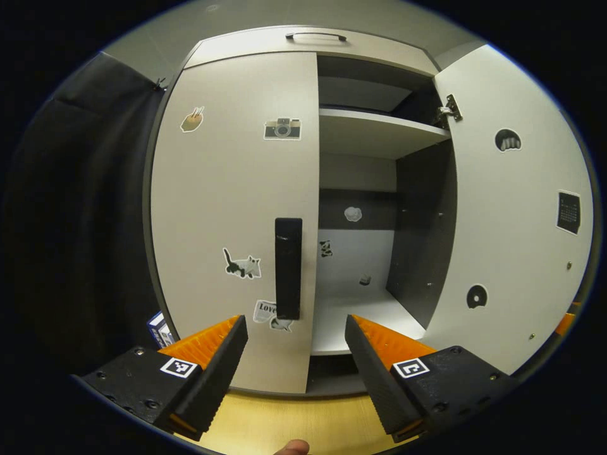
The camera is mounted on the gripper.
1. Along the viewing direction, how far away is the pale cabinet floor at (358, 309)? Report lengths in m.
0.454 m
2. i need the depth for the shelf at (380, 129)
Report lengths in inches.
12.0 in
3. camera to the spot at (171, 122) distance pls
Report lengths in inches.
9.0 in
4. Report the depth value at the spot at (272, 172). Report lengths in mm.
242 mm
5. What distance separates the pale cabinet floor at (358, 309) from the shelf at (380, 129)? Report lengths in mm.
457 mm
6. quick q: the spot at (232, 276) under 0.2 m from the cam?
Nope
